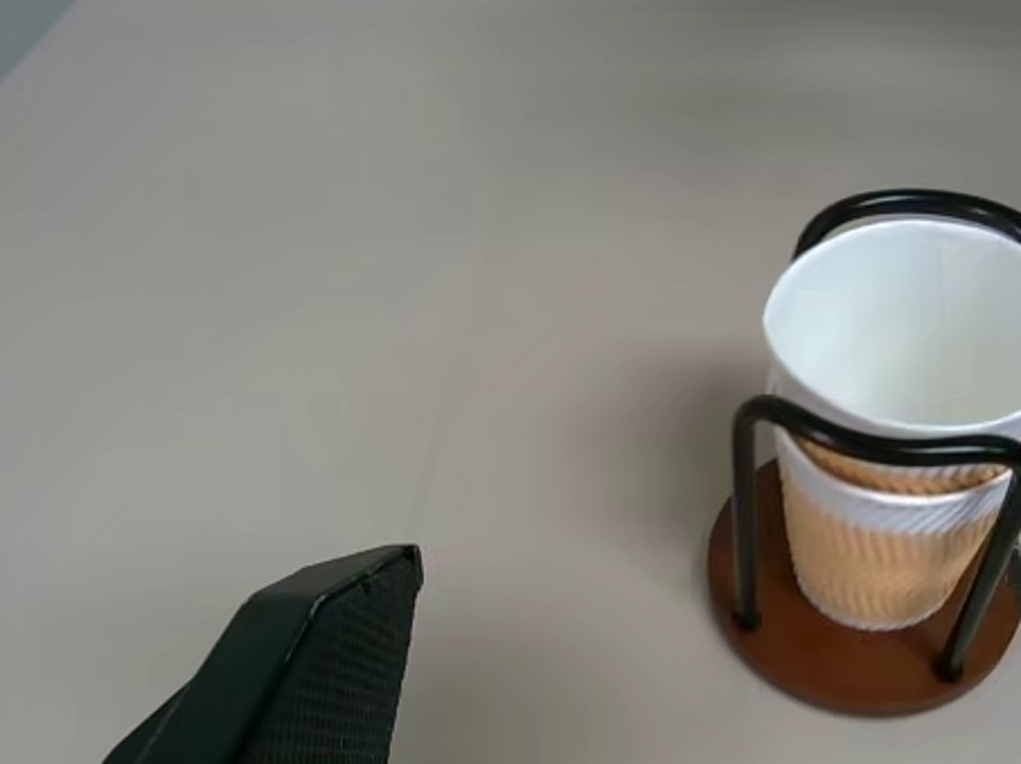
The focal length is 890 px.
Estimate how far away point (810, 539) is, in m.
0.244
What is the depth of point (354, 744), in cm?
8.2
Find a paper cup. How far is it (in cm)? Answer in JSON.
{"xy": [880, 557], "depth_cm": 23.1}
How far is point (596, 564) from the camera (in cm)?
30.1
